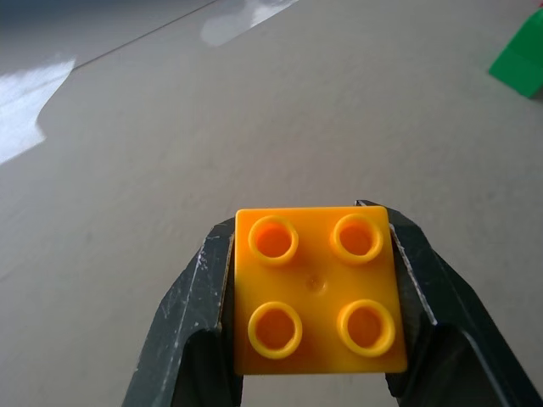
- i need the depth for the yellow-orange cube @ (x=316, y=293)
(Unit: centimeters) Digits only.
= 6.7
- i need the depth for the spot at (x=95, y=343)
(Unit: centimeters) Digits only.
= 12.6
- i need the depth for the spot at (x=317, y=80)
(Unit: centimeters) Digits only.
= 20.9
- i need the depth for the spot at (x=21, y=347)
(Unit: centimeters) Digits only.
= 12.4
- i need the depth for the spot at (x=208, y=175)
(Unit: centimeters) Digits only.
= 16.7
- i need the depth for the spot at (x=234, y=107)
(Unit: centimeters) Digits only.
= 19.3
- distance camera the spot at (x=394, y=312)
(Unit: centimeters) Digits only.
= 6.7
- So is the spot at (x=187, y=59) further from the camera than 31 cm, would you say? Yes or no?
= no
